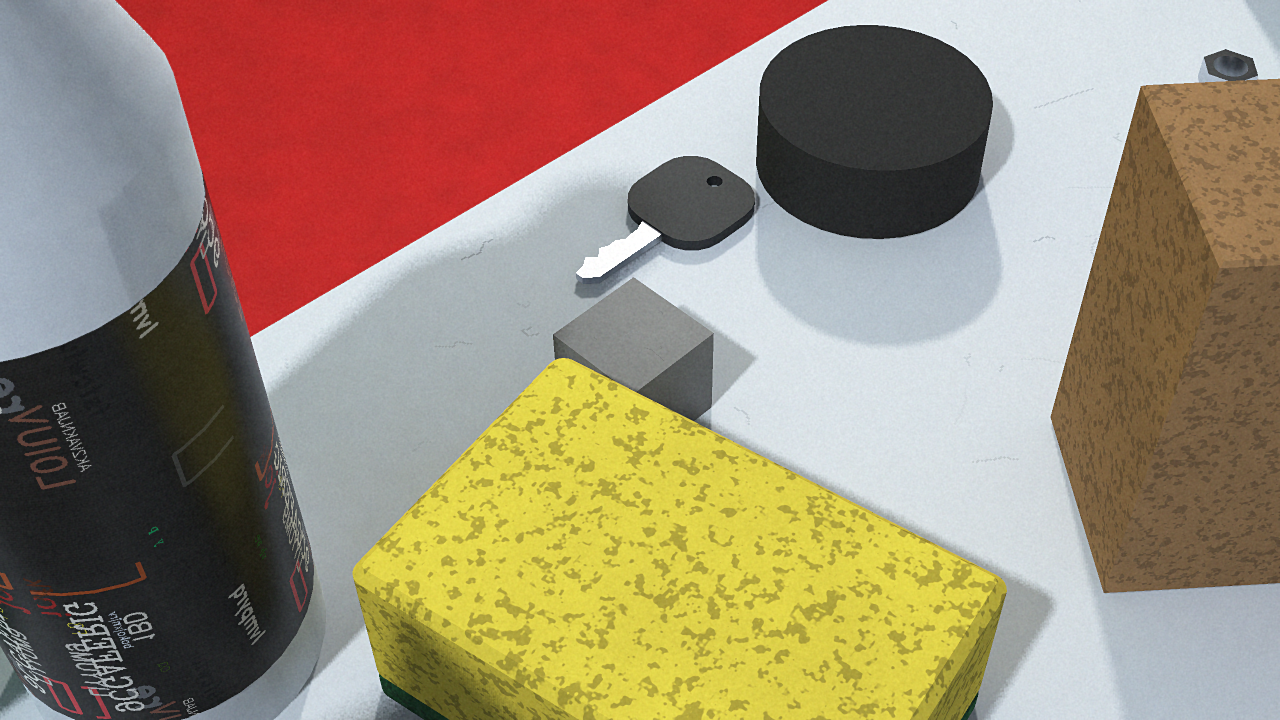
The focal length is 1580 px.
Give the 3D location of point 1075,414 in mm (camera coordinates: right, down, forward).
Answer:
(90, 11, 327)

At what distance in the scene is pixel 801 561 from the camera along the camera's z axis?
273 mm

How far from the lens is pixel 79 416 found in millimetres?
224

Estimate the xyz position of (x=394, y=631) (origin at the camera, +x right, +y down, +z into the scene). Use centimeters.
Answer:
(-4.3, 4.8, 27.8)

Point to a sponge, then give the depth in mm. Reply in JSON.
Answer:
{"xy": [660, 581], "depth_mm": 271}

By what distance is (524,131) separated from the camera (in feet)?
5.02

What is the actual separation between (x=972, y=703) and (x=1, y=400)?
0.583 feet

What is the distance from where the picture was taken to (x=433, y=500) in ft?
0.93

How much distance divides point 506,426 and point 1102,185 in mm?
183

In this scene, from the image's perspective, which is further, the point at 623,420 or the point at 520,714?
the point at 623,420

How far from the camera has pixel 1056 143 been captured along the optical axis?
409 mm

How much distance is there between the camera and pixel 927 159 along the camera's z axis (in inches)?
14.62

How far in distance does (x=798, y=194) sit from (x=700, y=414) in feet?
0.23

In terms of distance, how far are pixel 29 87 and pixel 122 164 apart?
0.02m

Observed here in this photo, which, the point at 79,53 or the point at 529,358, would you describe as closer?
the point at 79,53

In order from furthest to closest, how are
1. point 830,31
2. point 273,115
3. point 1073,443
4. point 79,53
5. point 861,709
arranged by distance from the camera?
1. point 273,115
2. point 830,31
3. point 1073,443
4. point 861,709
5. point 79,53

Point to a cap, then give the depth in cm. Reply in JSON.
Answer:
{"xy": [872, 130], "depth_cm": 37.9}

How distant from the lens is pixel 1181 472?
0.941 ft

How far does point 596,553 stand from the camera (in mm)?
275
